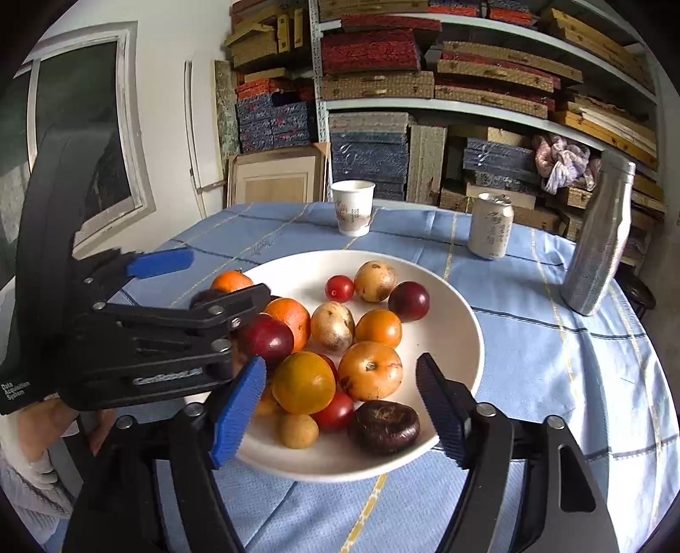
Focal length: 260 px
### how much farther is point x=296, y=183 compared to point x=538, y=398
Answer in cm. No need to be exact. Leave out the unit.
108

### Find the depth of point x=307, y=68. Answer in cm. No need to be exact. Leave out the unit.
126

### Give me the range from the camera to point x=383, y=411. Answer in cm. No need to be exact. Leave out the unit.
14

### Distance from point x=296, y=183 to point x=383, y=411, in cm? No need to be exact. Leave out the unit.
129

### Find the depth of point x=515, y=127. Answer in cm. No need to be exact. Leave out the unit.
87

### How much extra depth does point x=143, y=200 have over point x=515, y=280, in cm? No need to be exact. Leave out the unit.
73

